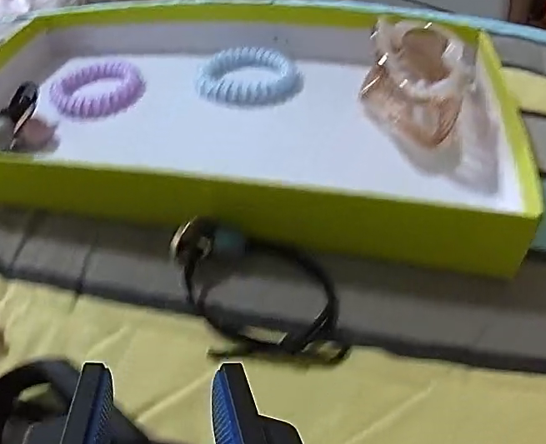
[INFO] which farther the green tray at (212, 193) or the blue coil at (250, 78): The blue coil.
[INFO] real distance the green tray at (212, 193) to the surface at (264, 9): 15.3cm.
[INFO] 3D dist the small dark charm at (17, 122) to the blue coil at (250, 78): 12.7cm.
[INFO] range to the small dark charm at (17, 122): 23.2cm.
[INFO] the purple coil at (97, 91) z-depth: 27.5cm.
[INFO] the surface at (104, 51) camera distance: 30.8cm.
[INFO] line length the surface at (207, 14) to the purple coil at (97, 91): 8.0cm.
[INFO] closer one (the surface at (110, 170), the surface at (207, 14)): The surface at (110, 170).
